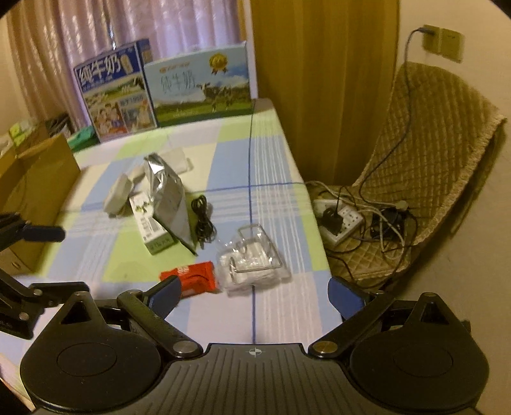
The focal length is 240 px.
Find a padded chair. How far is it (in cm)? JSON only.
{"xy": [425, 179], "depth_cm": 52.4}
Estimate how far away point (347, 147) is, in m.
0.865
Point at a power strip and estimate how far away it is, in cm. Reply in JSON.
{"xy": [349, 218], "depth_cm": 71.3}
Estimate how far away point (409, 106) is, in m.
0.535
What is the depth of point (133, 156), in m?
0.525
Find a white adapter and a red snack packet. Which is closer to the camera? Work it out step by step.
White adapter: at (117, 195), depth ≈ 35.2 cm
Red snack packet: at (191, 278), depth ≈ 26.0 cm
Depths: 26.0 < 35.2
Closer to the camera: red snack packet
